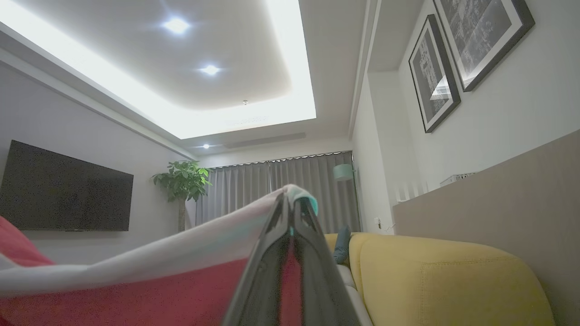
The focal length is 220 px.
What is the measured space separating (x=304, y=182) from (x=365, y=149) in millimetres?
1576

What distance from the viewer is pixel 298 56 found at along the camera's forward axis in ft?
7.489

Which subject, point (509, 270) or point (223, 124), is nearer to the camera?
point (509, 270)

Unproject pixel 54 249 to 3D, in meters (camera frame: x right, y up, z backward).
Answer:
(-2.200, -0.640, -1.980)

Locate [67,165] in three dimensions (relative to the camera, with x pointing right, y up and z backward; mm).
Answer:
(-2255, 156, -2174)

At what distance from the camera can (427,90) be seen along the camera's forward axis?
1496mm

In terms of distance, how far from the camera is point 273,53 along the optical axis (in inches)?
87.85

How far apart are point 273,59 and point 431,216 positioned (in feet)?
6.828

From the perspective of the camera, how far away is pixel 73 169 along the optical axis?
2.223 meters

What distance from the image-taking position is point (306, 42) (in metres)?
2.069

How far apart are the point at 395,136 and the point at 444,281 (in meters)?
1.699

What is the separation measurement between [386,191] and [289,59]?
5.407ft

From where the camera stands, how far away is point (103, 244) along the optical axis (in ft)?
8.026

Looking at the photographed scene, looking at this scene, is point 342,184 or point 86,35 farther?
point 342,184

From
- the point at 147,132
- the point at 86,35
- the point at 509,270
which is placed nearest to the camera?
the point at 509,270

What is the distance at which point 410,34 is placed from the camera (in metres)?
1.709

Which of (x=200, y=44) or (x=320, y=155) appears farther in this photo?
(x=320, y=155)

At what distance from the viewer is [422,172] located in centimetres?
178.4

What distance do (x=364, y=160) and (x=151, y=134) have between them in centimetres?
312.8

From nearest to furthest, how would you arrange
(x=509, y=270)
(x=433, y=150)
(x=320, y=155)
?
(x=509, y=270)
(x=433, y=150)
(x=320, y=155)

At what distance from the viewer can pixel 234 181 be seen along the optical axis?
431.6 centimetres

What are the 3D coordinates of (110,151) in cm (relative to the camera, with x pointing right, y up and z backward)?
(-223.2, 36.6, -271.6)

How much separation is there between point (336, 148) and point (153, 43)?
120.54 inches
